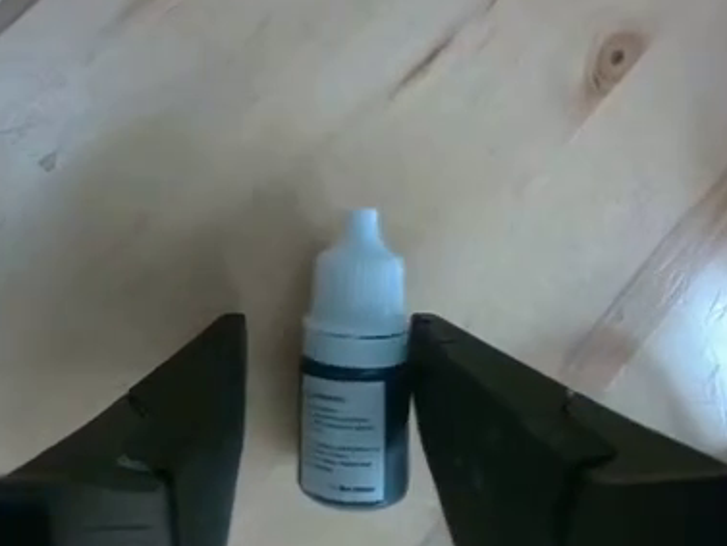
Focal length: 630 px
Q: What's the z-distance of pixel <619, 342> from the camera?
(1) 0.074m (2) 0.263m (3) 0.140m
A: 3
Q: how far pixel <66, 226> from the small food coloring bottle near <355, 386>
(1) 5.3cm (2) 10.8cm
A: 1
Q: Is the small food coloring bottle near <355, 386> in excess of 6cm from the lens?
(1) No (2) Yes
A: 2
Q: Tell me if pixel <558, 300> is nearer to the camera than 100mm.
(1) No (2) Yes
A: 1
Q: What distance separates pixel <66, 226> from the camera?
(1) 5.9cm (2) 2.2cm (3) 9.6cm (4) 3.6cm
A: 3
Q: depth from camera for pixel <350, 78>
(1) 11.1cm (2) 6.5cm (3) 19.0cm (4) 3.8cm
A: 1
